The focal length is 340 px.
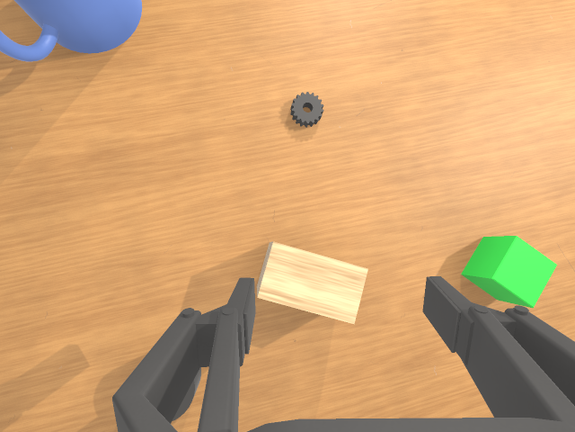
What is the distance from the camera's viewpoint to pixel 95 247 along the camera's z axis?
0.259 meters

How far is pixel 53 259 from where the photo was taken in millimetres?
255

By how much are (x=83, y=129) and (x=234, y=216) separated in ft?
0.450

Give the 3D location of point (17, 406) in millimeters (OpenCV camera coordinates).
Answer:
(-196, 138, 244)

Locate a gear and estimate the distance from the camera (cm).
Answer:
(309, 103), 27.7 cm

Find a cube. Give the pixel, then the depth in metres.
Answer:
[509, 270], 0.249 metres

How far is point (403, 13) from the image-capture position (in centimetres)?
30.1

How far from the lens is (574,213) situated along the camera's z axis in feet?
0.988

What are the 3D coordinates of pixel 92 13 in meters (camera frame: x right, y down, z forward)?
(-0.136, -0.140, 0.234)

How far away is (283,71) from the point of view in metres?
0.286

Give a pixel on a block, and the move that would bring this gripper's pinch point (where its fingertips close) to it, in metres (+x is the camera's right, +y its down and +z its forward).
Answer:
[311,282], offset (-0.010, 0.005, 0.055)

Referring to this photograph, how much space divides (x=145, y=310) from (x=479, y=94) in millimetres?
338

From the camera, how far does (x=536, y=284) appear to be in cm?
25.0

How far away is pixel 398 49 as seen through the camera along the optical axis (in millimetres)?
298

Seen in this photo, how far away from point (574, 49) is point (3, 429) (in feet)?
1.875

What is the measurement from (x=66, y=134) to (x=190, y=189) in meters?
0.105

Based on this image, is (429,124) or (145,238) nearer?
(145,238)

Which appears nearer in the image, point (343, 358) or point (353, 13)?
point (343, 358)

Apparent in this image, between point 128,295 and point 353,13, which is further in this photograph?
point 353,13

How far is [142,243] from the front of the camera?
0.263 m
